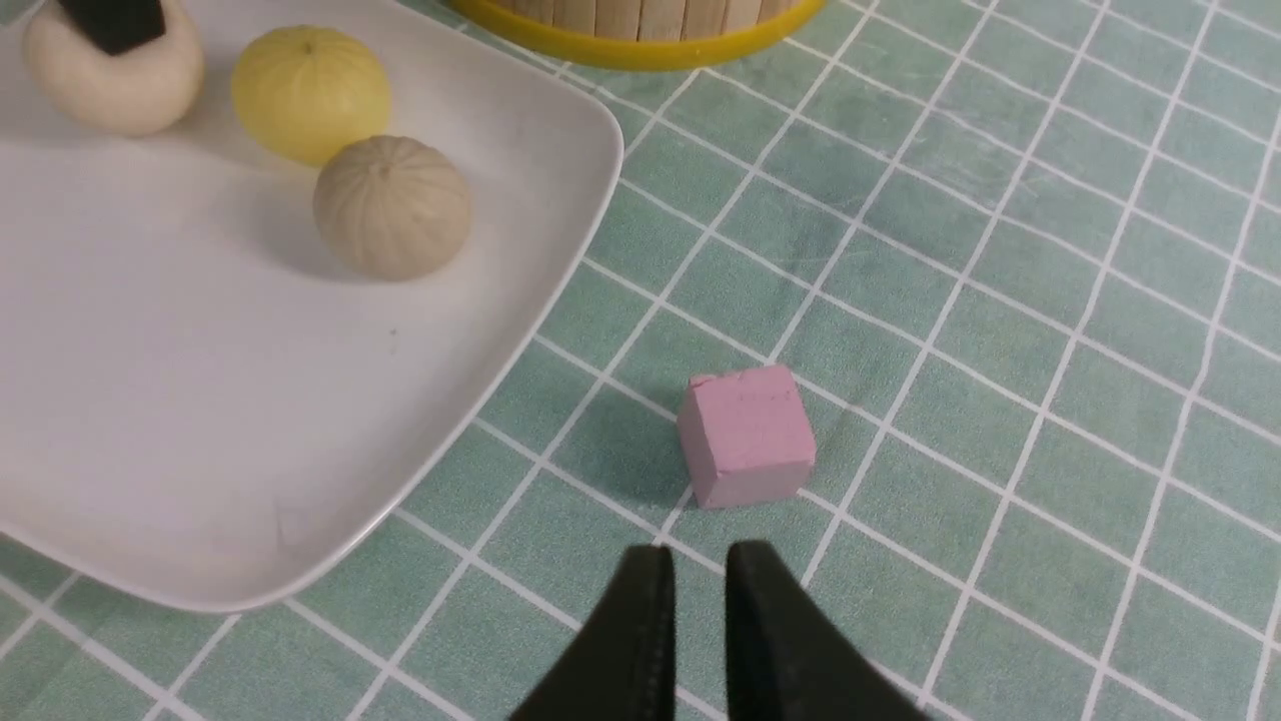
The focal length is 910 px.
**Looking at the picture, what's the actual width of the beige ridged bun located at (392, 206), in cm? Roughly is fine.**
5 cm

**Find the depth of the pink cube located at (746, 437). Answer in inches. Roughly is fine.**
10 in

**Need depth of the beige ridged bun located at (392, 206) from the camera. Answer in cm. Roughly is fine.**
28 cm

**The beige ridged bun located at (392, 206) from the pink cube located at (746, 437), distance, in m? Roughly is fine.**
0.13 m

